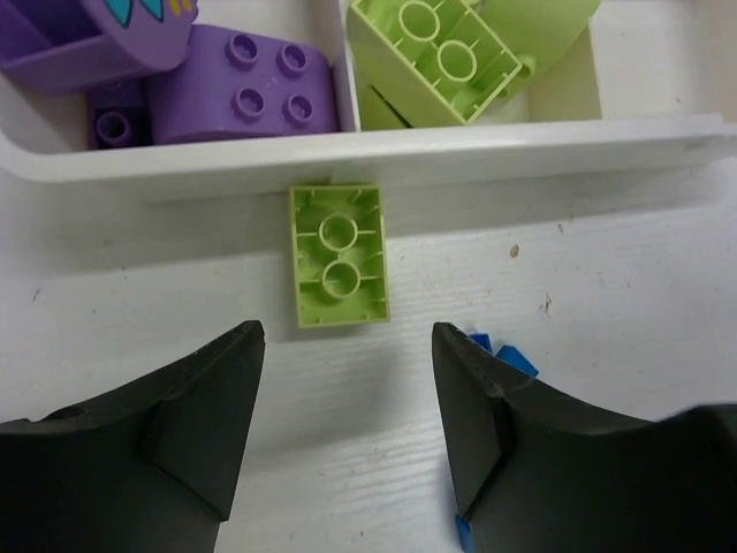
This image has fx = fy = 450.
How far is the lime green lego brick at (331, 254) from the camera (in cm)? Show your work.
True size ≈ 3.1 cm
Edge pixels: (294, 257), (385, 252)
Size in the image = sqrt((385 - 294)^2 + (257 - 252)^2) = 91 px
Depth = focal length * true size / size in the image = 450 * 3.1 / 91 = 15.3 cm
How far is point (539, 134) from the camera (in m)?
0.124
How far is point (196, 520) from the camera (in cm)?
9.1
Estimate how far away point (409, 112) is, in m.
0.142
